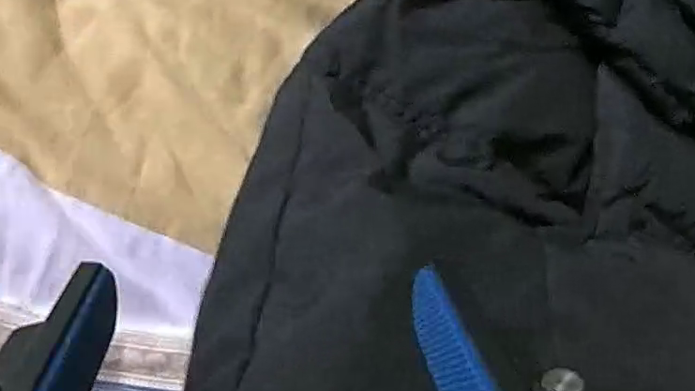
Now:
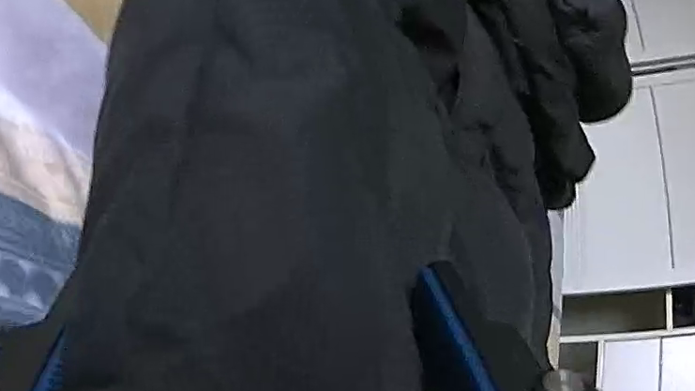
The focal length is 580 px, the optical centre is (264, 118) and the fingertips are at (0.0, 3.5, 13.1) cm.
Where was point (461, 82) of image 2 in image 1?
[597, 157]
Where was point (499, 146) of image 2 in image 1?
[653, 201]
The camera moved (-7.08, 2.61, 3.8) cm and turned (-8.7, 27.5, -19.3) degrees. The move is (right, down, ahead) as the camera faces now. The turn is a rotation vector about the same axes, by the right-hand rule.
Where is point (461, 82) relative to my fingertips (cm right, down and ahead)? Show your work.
Same point in image 1: (597, 157)
Lens distortion: too large to triangulate
Depth by eye ≈ 25.7 cm
Right of the camera ≈ 9.1 cm
Down from the camera ≈ -1.7 cm
Offset = (right, down, depth) − fingertips = (9.1, -1.7, 25.7) − (0.0, 3.5, 13.1) = (9.1, -5.2, 12.6) cm
Between the fingers? no
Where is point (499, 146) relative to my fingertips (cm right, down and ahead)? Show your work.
Same point in image 1: (653, 201)
Lens distortion: too large to triangulate
Depth by eye ≈ 27.5 cm
Right of the camera ≈ 11.8 cm
Down from the camera ≈ 1.4 cm
Offset = (right, down, depth) − fingertips = (11.8, 1.4, 27.5) − (0.0, 3.5, 13.1) = (11.8, -2.1, 14.4) cm
Between the fingers? no
